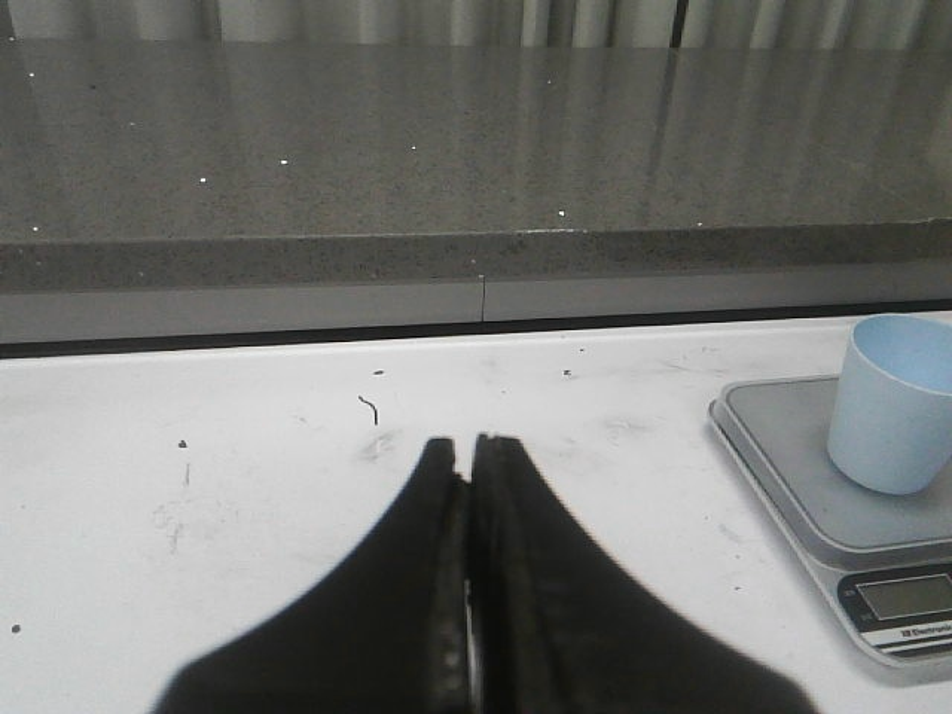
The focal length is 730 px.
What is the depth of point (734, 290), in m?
0.625
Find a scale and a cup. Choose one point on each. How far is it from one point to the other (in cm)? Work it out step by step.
Scale: pixel (873, 549), depth ≈ 38.6 cm
Cup: pixel (890, 430), depth ≈ 38.9 cm
Difference across the image ≈ 6.3 cm
Depth difference = 38.9 - 38.6 = 0.3 cm
Distance = √(difference across the image² + depth difference²) = √(6.3² + 0.3²) = 6.3 cm
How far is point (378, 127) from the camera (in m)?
0.751
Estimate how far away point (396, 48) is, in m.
1.048
